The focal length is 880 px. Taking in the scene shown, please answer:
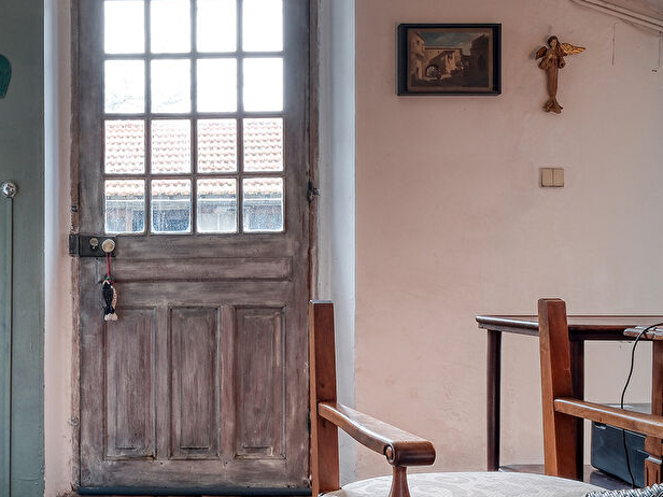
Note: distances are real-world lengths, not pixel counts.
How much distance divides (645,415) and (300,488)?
7.94 feet

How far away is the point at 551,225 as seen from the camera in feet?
13.2

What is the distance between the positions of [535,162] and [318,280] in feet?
3.50

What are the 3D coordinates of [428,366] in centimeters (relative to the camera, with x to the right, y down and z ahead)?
(40, 51, 390)

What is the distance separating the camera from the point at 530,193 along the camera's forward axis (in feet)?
13.1

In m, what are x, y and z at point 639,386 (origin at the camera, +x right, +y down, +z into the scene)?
(1.33, 0.62, 4.12)

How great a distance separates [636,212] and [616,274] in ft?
0.93

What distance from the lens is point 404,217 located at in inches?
153

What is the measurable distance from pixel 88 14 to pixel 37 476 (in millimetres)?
2102

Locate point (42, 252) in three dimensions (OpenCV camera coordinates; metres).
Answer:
(-1.22, 0.01, 3.61)

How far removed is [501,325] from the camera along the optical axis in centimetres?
277

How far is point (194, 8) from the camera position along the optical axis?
4.13m

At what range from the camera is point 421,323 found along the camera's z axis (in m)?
3.90

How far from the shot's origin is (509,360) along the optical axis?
3.91m

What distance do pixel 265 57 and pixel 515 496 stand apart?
2850 millimetres

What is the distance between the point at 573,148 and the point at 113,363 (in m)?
2.23

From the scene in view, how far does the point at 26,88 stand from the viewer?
11.9 feet

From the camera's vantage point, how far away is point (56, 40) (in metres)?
3.92
